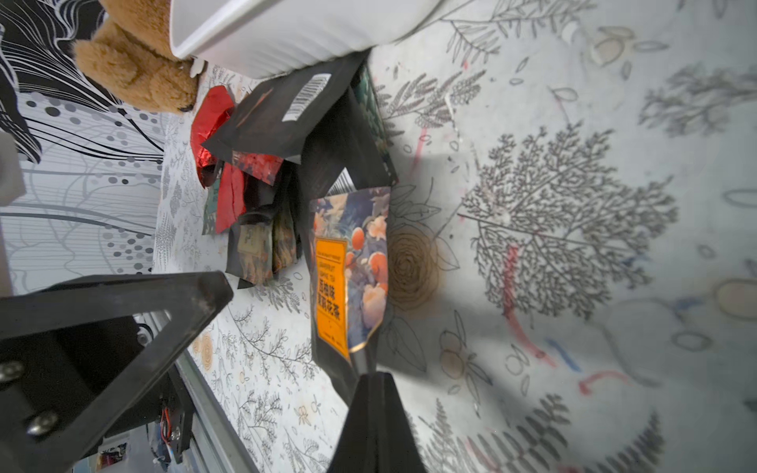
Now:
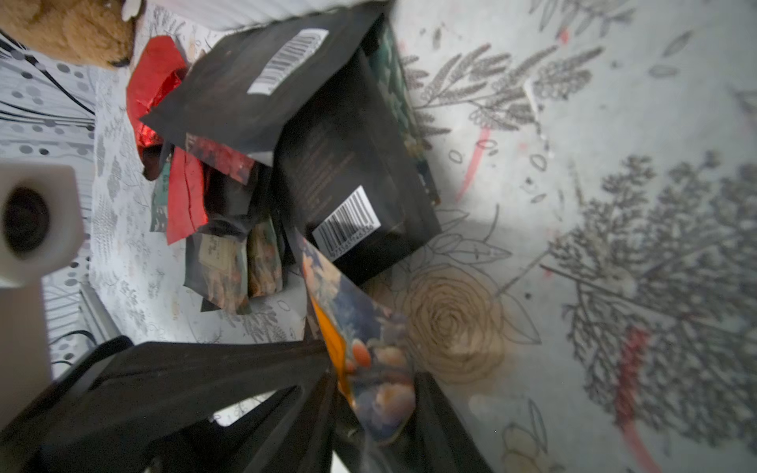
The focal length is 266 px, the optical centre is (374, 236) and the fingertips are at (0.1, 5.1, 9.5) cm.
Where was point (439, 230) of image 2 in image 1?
[398, 200]
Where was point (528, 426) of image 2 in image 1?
[454, 329]
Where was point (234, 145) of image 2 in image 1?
[275, 153]
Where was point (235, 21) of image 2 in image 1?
[268, 72]
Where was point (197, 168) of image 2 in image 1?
[239, 174]
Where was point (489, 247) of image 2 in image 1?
[428, 207]
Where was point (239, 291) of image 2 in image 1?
[266, 267]
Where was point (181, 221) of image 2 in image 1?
[226, 214]
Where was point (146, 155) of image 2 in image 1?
[203, 172]
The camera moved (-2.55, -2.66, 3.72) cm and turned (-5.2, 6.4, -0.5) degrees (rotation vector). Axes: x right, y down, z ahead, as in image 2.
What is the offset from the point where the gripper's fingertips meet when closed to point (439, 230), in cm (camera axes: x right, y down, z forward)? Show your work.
In image 1: (398, 200)
Lens distortion: small
Without the rotation = (398, 200) rotated by (5.2, -6.4, 0.5) degrees = (369, 175)
Disparity in x = 369 - 439 = -70 px
Pixels from centre = 369 - 374 = -5 px
Depth = (focal length × move right - pixels from centre × move ahead) / disparity = (266 × (-2.55) - (-5) × 3.72) / (-70) = (-678.3 - (-18.6)) / (-70) = -659.7 / (-70) = 9.4 cm
Right of the camera = (x - centre x) × depth / focal length = (439 - 374) × 9.4 / 266 = 2.3 cm
Down from the camera = (y - centre y) × depth / focal length = (230 - 236) × 9.4 / 266 = -0.2 cm
From the fingertips = (right, down, depth) - fingertips = (2.3, -0.2, 9.4) - (0.1, 5.1, 9.5) = (2.2, -5.3, -0.1) cm
Between the fingers? no
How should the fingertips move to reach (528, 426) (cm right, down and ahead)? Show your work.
In image 1: (454, 329)
Lens distortion: small
Without the rotation = (454, 329) rotated by (5.2, -6.4, 0.5) degrees = (420, 301)
Disparity in y = 301 - 426 = -125 px
Pixels from centre = 301 - 236 = 65 px
Depth = (focal length × move down - pixels from centre × move ahead) / disparity = (266 × (-2.66) - 65 × 3.72) / (-125) = (-707.56 - 241.8) / (-125) = -949.36 / (-125) = 7.6 cm
Right of the camera ≈ 4.4 cm
Down from the camera ≈ 5.1 cm
From the fingertips = (right, down, depth) - fingertips = (4.4, 5.1, 7.6) - (0.1, 5.1, 9.5) = (4.3, 0.0, -1.9) cm
Between the fingers? maybe
